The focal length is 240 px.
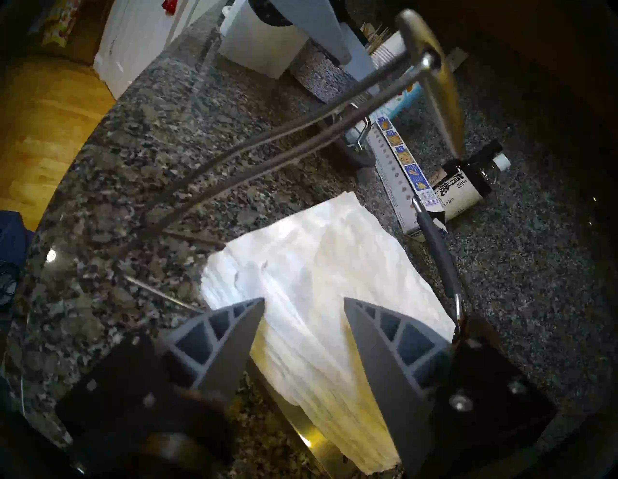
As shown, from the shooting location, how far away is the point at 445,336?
21.8 cm

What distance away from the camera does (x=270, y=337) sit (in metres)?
0.125

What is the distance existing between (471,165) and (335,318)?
1.464 ft

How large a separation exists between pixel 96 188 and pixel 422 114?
785mm

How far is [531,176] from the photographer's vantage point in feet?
1.285

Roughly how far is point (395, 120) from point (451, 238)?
44.7 centimetres

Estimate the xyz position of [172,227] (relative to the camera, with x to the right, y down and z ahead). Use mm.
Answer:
(-94, -7, 160)

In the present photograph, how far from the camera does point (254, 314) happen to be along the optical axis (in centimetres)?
10.5

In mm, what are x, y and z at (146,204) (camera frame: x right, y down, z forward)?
(-112, -24, 156)

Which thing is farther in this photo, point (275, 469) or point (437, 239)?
point (437, 239)

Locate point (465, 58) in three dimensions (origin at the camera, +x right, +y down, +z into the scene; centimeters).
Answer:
(45.8, -51.4, 54.8)

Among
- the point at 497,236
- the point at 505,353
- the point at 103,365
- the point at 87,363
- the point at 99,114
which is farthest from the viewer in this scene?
the point at 99,114

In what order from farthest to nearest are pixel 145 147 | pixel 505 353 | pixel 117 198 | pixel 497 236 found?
pixel 497 236 > pixel 505 353 > pixel 145 147 > pixel 117 198

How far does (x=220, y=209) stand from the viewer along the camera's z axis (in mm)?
195

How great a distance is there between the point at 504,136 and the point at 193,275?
65.1cm

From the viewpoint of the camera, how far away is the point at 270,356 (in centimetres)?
12.7

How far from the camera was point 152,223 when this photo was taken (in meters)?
0.152

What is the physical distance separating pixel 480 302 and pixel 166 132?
0.581 metres

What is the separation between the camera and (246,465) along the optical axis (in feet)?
0.355

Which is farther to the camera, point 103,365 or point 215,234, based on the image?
point 215,234

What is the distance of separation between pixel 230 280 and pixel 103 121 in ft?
0.603

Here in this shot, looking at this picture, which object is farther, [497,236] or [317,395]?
[497,236]

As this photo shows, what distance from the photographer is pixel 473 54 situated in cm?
52.4
